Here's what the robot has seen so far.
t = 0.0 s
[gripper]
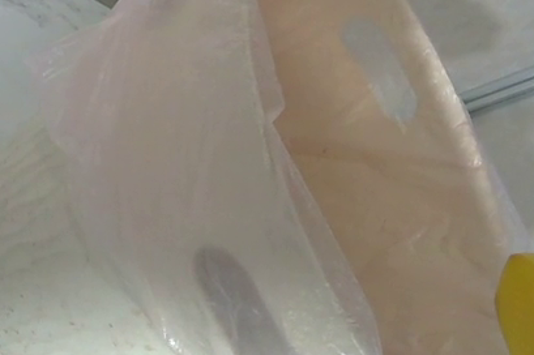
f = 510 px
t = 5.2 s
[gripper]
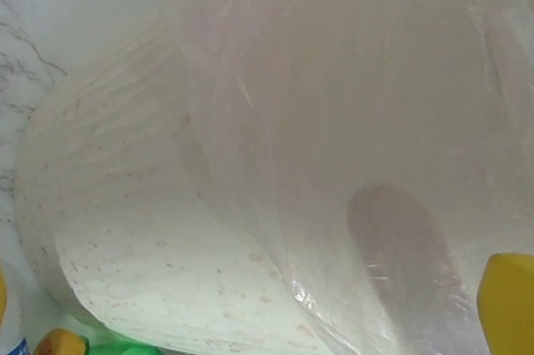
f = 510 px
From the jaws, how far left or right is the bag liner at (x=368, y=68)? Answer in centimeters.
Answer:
Right: 3.4 centimetres.
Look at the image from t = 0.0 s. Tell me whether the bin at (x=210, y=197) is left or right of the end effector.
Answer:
Left.
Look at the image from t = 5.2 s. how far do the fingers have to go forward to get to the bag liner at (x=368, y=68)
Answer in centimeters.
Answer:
6.0 centimetres.
